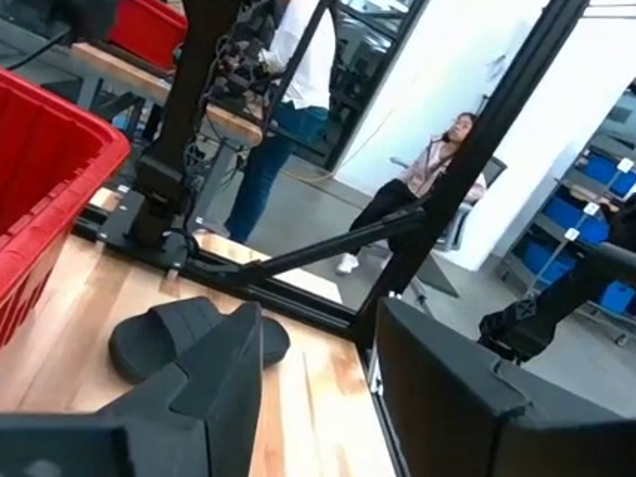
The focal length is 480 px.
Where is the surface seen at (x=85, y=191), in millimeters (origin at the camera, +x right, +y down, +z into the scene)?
(-175, -35, 350)

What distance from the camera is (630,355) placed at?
5137mm

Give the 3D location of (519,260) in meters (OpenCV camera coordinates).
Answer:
(2.015, 0.218, 5.021)

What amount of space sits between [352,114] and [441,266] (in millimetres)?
1790

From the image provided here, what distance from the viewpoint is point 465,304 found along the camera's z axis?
4.03 m

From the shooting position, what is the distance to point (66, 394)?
0.43 meters

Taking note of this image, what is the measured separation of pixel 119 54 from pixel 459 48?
3.50 meters

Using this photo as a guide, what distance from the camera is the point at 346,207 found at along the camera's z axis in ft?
15.87

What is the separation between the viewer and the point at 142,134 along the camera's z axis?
3.19 m

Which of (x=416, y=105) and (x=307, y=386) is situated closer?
(x=307, y=386)

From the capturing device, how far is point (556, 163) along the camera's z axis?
14.420 feet

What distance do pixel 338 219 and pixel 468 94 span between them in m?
1.70

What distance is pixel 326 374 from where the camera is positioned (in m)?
0.67

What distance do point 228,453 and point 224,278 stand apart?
668mm

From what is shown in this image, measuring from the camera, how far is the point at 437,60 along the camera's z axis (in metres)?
4.59

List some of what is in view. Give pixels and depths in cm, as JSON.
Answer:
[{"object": "table", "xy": [54, 362], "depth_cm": 45.2}]

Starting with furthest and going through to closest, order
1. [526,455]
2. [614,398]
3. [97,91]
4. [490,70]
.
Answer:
[490,70] → [614,398] → [97,91] → [526,455]

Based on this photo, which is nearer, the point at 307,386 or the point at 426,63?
the point at 307,386
